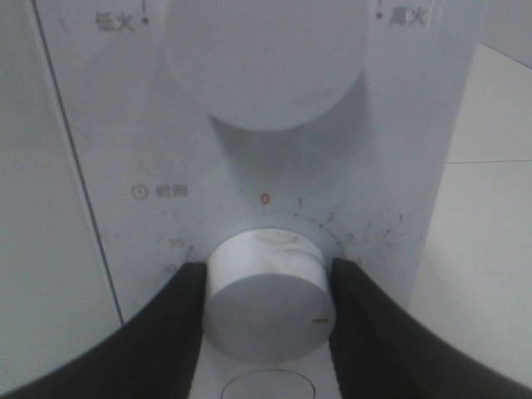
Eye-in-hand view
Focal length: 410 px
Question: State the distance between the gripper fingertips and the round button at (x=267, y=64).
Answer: approximately 0.069 meters

